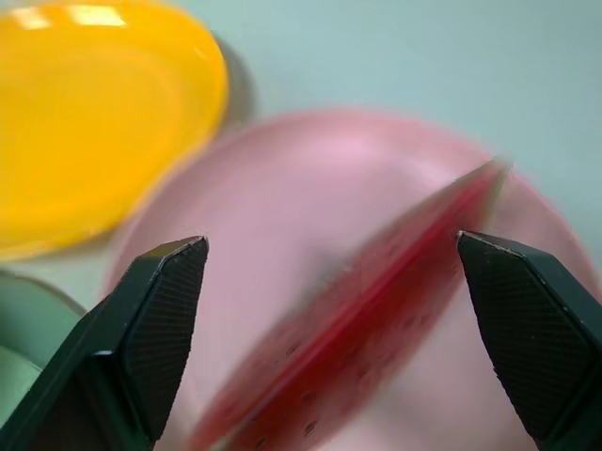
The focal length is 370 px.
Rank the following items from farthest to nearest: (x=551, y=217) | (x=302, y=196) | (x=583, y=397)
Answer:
1. (x=302, y=196)
2. (x=551, y=217)
3. (x=583, y=397)

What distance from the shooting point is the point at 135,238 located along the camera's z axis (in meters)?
0.167

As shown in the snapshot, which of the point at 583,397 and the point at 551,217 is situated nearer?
the point at 583,397

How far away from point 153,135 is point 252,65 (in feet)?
0.271

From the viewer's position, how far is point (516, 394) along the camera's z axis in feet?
0.249

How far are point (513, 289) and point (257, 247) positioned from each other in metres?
0.120

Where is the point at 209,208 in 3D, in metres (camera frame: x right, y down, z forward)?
(-0.042, -0.008, 0.182)

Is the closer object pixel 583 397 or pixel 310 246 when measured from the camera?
pixel 583 397

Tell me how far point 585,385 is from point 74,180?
22.8cm

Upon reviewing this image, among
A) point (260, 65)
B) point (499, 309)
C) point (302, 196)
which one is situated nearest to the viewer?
point (499, 309)

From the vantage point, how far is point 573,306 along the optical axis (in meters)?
0.063

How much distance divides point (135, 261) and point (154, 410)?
0.029 meters

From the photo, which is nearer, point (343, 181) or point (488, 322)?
point (488, 322)

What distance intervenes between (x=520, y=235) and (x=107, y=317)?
0.534 feet

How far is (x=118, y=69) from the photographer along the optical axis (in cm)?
25.0

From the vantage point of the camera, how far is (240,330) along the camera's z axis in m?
0.155

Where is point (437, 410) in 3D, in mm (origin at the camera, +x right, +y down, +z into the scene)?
(46, 60, 119)

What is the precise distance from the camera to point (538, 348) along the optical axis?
0.069m

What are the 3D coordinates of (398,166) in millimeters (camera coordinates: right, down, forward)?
(54, -31, 197)

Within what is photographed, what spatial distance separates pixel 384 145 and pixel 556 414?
0.506 ft

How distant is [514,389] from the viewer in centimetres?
7.7

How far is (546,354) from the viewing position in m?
0.067

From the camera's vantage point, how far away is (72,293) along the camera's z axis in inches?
6.75
